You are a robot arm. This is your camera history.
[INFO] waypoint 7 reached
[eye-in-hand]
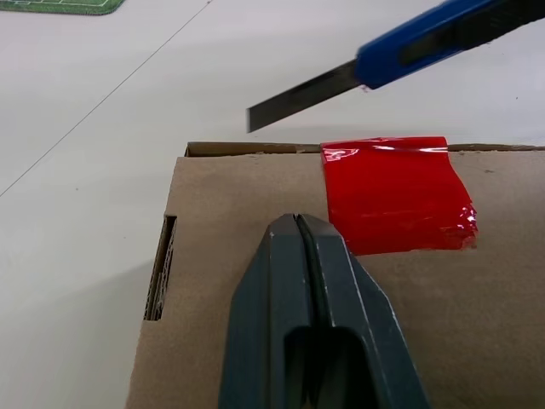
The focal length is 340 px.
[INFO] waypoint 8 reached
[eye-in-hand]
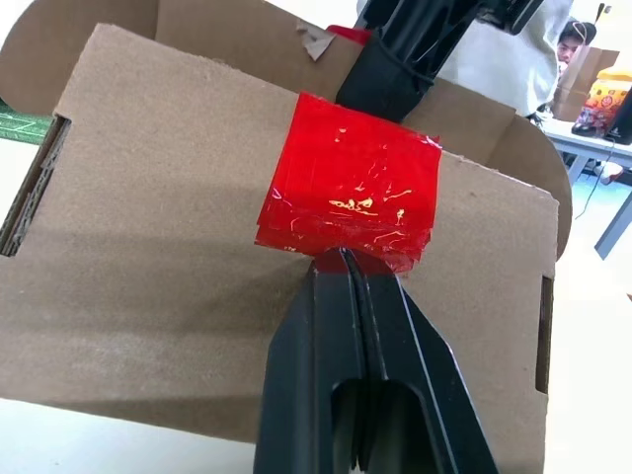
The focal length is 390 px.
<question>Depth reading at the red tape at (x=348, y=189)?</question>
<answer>Close to 3.9in.</answer>
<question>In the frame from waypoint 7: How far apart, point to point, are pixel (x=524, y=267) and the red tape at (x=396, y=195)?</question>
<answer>Approximately 1.6in.</answer>
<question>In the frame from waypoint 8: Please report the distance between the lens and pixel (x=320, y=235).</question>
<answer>Its depth is about 3.9in.</answer>
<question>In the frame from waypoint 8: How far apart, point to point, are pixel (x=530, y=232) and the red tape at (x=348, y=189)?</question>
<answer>About 2.4in.</answer>
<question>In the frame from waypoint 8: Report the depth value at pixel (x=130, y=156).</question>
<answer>I'd estimate 3.6in.</answer>
